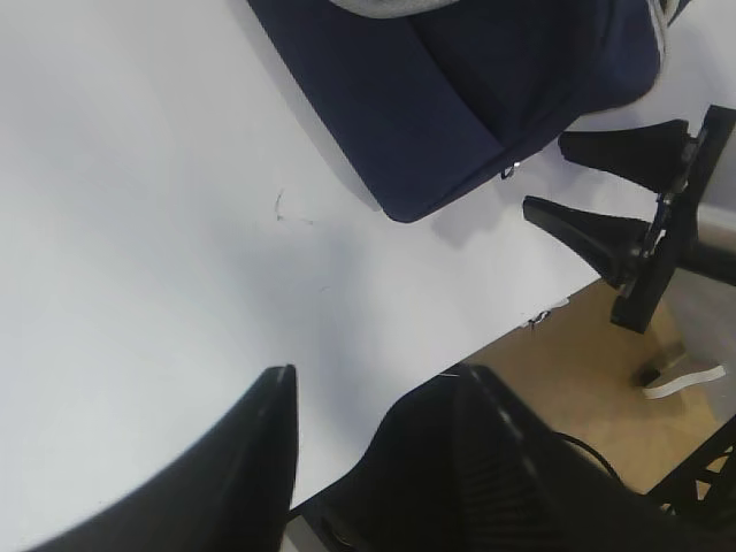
depth from camera for the small dark scuff near (277, 204)
Answer:
39.0 cm
Depth ordering question: pixel (320, 261) in front of pixel (626, 430) relative to the camera? Answer yes or no.
Answer:
yes
Along the viewing direction, how far away is pixel (468, 312)?
Answer:
43.0 cm
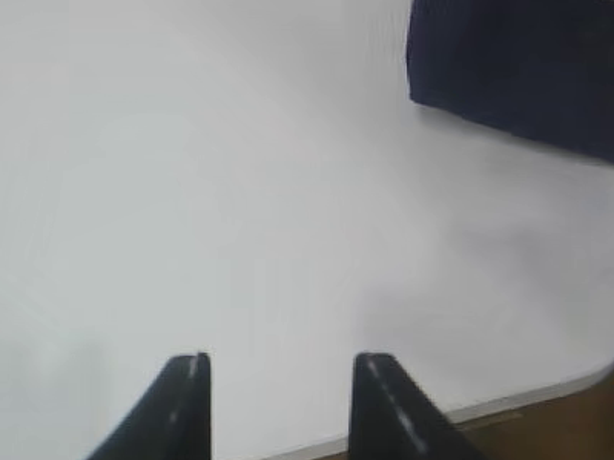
depth from camera for the lunch bag near (557, 37)
Answer:
39.1 cm
Depth ordering question: pixel (263, 141) in front of pixel (54, 354) relative to the camera? Answer yes or no.
Answer:
no
Along the viewing direction, how far away is pixel (160, 151)?
Answer:
44.5 cm
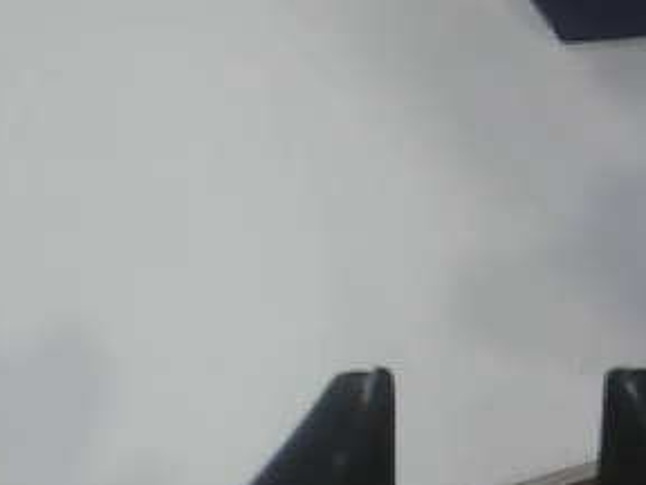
depth from camera for pixel (173, 376)
Answer:
36.7 cm
Along the viewing direction, how far away is pixel (245, 382)?
Answer:
36.5 cm
